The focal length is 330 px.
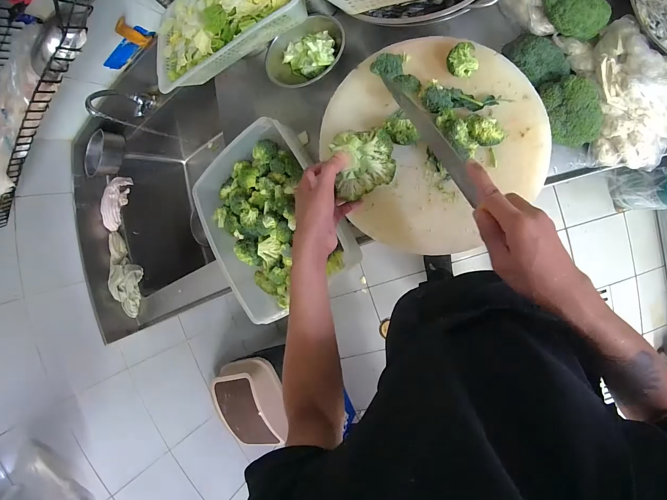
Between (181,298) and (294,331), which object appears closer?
(294,331)

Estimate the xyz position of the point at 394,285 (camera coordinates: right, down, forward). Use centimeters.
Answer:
(26.2, 15.5, 140.1)

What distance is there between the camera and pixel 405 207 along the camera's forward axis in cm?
48.3

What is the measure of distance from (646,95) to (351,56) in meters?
0.622

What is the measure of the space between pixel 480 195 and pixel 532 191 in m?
0.175

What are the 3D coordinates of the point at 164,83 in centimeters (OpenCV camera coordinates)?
(-36.4, -33.6, 54.8)

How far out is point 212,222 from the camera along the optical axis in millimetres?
682

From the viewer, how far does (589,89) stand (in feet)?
1.170

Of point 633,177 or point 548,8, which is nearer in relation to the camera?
point 548,8

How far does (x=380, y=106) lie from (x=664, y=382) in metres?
0.571

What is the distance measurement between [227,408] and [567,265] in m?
1.176

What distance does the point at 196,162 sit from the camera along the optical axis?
1.230 metres

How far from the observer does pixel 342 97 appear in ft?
1.667

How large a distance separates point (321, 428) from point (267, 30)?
0.637 meters

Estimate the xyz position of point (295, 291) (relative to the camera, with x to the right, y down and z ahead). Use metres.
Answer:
(-0.048, 0.050, 0.407)

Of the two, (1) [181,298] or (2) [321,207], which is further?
(1) [181,298]

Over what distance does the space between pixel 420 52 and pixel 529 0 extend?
248 mm

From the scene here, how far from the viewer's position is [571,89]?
36.7 cm

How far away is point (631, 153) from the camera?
0.371m

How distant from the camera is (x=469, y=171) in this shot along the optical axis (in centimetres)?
30.4

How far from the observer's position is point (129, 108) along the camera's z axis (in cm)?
79.2
